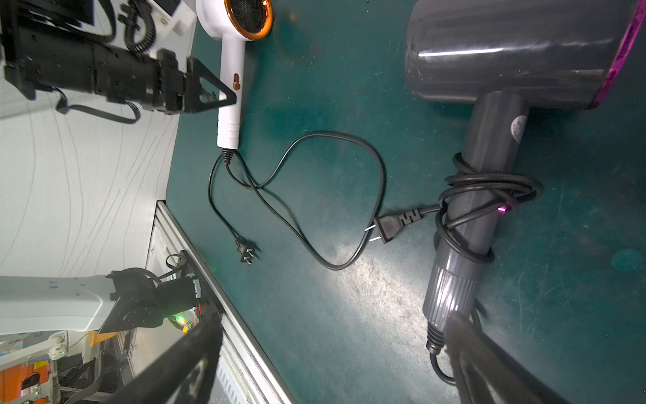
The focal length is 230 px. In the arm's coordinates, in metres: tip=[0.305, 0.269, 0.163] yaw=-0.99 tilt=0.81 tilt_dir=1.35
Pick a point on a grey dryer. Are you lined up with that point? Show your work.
Grey dryer: at (489, 157)
Where the gripper would land if lowered vertically: (426, 266)
Error right in the picture ≈ 0.054 m
Error up in the picture ≈ 0.081 m
Picture right, in the arm's axes = (cos(yaw), sin(yaw)) = (cos(-0.99), sin(-0.99)) = (0.549, -0.836)
Picture up, in the arm's axes = (-sin(yaw), cos(yaw)) = (0.836, 0.549)
Move = error right × picture right + error up × picture up = 0.054 × (0.549, -0.836) + 0.081 × (0.836, 0.549) = (0.097, -0.001) m
New position = tip + move = (0.305, 0.269) + (0.097, -0.001) = (0.402, 0.268) m
Distance to move = √(0.097² + (-0.001)²) = 0.097 m
Lined up (within 0.02 m)? 0.097 ≥ 0.02, so no
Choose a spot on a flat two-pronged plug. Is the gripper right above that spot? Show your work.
Flat two-pronged plug: at (247, 252)
Where the gripper would land if lowered vertically: (426, 266)
Error right in the picture ≈ -0.281 m
Error up in the picture ≈ -0.013 m, after correcting for the viewing angle (in raw pixels, the point is above the landing spot)
Picture right, in the arm's axes = (cos(yaw), sin(yaw)) = (cos(-0.99), sin(-0.99)) = (0.549, -0.836)
Picture up, in the arm's axes = (-sin(yaw), cos(yaw)) = (0.836, 0.549)
Move = error right × picture right + error up × picture up = -0.281 × (0.549, -0.836) + (-0.013) × (0.836, 0.549) = (-0.165, 0.228) m
New position = tip + move = (0.305, 0.269) + (-0.165, 0.228) = (0.140, 0.497) m
Distance to move = √((-0.165)² + 0.228²) = 0.281 m
Lined up (within 0.02 m)? 0.281 ≥ 0.02, so no
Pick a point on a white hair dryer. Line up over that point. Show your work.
White hair dryer: at (229, 128)
Where the gripper would land if lowered vertically: (426, 266)
Error right in the picture ≈ -0.310 m
Error up in the picture ≈ 0.184 m
Picture right, in the arm's axes = (cos(yaw), sin(yaw)) = (cos(-0.99), sin(-0.99)) = (0.549, -0.836)
Picture up, in the arm's axes = (-sin(yaw), cos(yaw)) = (0.836, 0.549)
Move = error right × picture right + error up × picture up = -0.310 × (0.549, -0.836) + 0.184 × (0.836, 0.549) = (-0.016, 0.360) m
New position = tip + move = (0.305, 0.269) + (-0.016, 0.360) = (0.289, 0.629) m
Distance to move = √((-0.016)² + 0.360²) = 0.360 m
Lined up already (within 0.02 m)? 0.360 ≥ 0.02, so no
